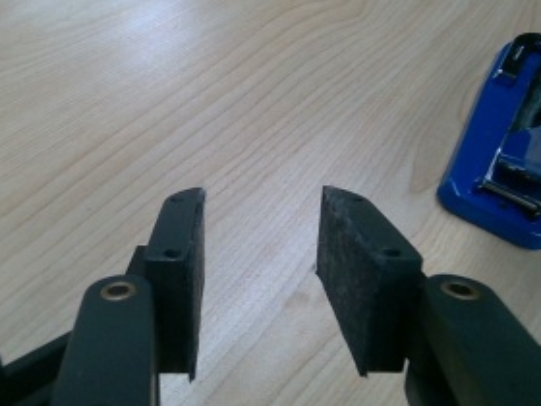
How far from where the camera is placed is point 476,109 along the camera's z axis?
0.744 feet

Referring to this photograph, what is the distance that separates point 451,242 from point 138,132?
159mm

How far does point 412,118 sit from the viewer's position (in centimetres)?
23.4

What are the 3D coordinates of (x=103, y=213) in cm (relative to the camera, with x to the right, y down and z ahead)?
(-7.7, 0.5, 18.6)

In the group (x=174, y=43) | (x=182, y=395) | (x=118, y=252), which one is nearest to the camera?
(x=182, y=395)

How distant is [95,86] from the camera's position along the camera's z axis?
0.229 metres

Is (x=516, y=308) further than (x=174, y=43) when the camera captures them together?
No

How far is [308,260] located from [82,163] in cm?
11.9

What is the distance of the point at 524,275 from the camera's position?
19.0 centimetres

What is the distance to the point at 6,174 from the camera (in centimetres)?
19.1

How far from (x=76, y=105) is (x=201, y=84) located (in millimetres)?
71

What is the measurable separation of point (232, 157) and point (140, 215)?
0.055m

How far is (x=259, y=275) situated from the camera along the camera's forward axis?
17.8cm

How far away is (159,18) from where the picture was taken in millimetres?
265

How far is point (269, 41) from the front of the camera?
260mm

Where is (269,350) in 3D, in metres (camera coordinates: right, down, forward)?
(-0.001, 0.056, 0.162)

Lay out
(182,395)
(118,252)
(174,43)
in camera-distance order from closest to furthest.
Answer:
(182,395), (118,252), (174,43)

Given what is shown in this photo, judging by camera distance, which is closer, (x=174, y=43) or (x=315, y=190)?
(x=315, y=190)

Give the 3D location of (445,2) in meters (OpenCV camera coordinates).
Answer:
(0.115, -0.134, 0.294)

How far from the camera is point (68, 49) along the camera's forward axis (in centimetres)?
24.3

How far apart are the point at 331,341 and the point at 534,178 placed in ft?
0.375

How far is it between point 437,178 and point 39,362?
19.3cm

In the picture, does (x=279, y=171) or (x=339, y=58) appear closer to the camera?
(x=279, y=171)
